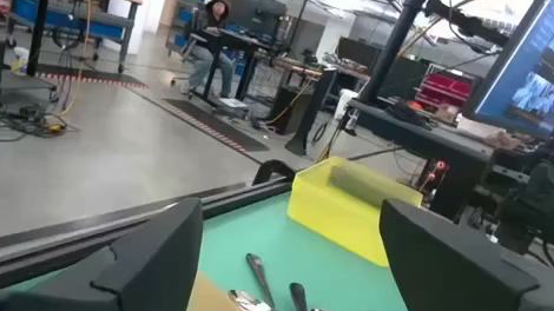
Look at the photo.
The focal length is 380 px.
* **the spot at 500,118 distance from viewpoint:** 1.016 metres
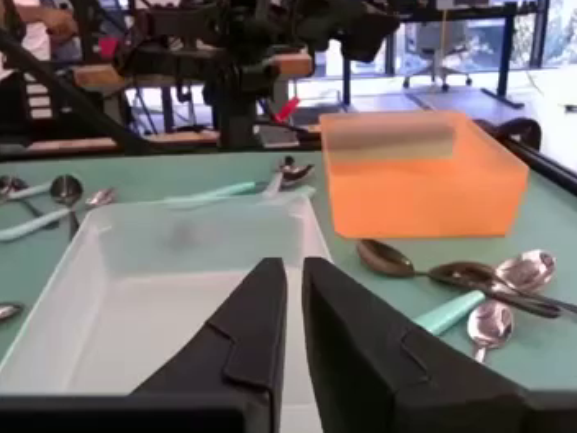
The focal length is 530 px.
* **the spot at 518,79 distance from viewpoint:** 4.391 metres
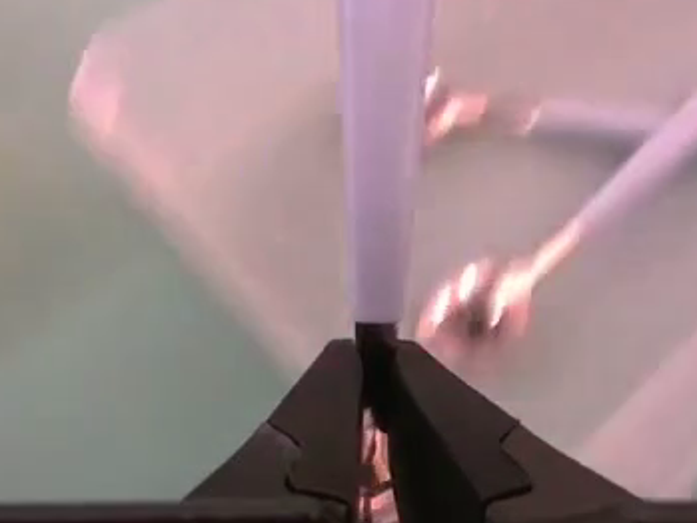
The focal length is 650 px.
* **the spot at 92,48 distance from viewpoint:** 0.267 metres
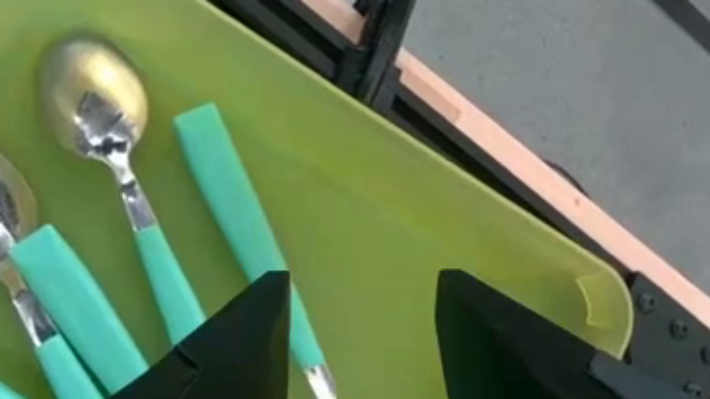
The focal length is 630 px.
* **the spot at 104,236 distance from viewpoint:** 0.232 metres
